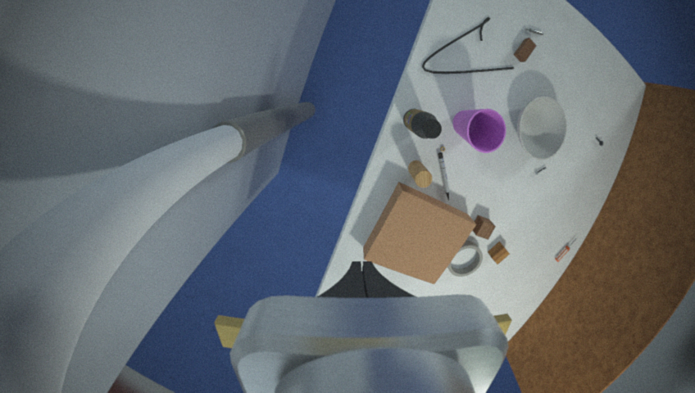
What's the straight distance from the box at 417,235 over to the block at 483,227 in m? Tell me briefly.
As the crow flies, the box at 417,235 to the block at 483,227 is 0.159 metres.
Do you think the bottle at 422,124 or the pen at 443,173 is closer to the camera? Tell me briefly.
Depth-wise, of the bottle at 422,124 and the pen at 443,173, the nearer is the bottle.
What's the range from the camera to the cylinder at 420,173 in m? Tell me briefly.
From the viewpoint of this photo, the cylinder at 420,173 is 0.477 metres away.
